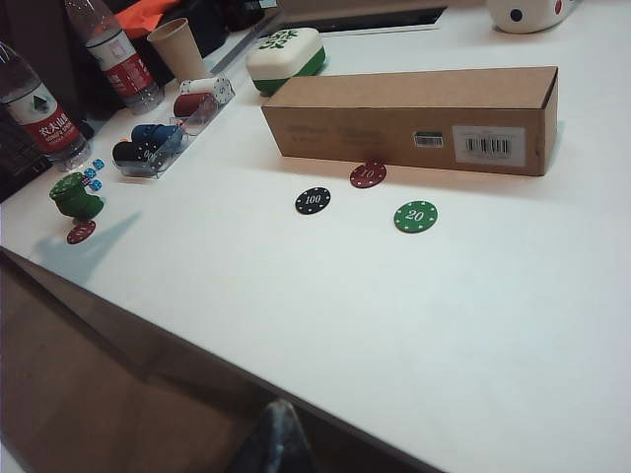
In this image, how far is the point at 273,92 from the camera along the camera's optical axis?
65.2 cm

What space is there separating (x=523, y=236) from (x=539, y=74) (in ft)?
0.457

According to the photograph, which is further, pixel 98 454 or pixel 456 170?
pixel 98 454

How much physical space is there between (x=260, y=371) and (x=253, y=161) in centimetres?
29.3

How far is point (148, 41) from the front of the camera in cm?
75.2

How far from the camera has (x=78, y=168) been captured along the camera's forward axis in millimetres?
711

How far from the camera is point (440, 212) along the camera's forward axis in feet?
1.297

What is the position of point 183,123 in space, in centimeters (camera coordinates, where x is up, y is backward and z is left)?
(15.8, -63.6, 19.4)

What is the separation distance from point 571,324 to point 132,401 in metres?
1.202

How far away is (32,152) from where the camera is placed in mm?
741

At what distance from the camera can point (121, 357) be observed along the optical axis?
1339mm

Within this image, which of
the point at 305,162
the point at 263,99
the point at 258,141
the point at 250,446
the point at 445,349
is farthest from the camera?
the point at 263,99

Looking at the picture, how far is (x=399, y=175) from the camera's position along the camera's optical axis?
44.8 cm

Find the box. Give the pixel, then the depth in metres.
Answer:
(414,118), 0.409 metres

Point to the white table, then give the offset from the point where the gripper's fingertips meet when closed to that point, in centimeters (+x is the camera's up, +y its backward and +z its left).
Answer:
(473, 326), offset (-2.6, -21.6, -11.4)

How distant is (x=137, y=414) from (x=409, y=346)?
3.572 ft

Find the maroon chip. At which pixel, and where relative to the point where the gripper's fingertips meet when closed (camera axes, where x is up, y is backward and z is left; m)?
(367, 174), offset (0.099, -0.366, -0.056)

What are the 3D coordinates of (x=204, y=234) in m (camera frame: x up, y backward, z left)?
(0.001, -0.485, 0.126)

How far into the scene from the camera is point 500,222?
14.45 inches

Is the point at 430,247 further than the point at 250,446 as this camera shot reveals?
Yes
